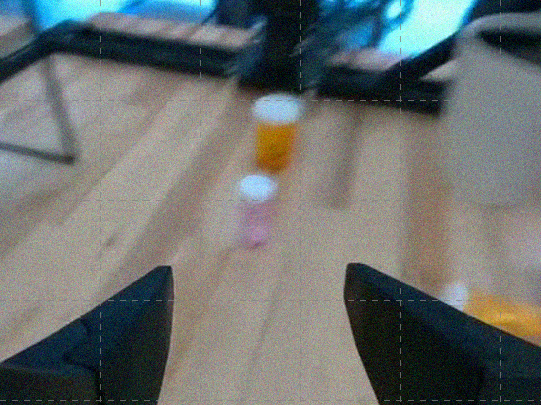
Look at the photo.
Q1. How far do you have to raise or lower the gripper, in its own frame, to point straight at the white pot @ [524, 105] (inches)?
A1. Up: 0.9 inches.

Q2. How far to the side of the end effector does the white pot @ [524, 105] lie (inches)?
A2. Right: 9.0 inches.

